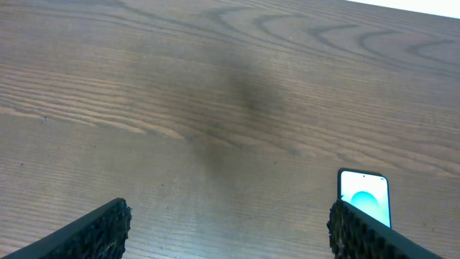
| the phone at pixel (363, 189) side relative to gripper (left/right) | Right |
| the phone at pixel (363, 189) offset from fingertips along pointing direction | 20.3cm |
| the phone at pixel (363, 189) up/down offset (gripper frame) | Down by 16.2cm |
